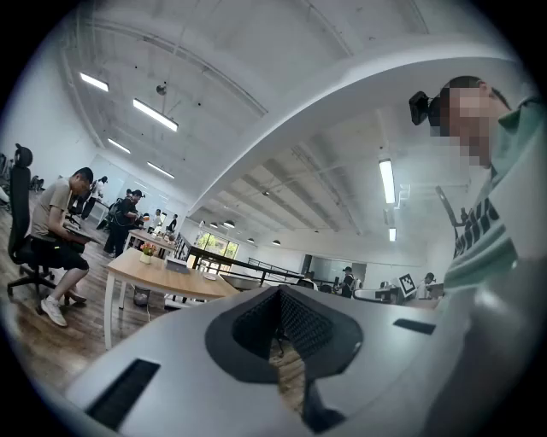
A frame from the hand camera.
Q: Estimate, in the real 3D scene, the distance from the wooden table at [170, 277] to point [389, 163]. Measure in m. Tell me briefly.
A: approx 2.88 metres
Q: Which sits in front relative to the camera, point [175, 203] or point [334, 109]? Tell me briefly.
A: I'd say point [334, 109].
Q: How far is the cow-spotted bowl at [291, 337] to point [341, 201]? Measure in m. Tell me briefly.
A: I don't see any cow-spotted bowl in this image.
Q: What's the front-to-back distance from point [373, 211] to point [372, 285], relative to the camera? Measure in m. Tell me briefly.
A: 0.63 metres.
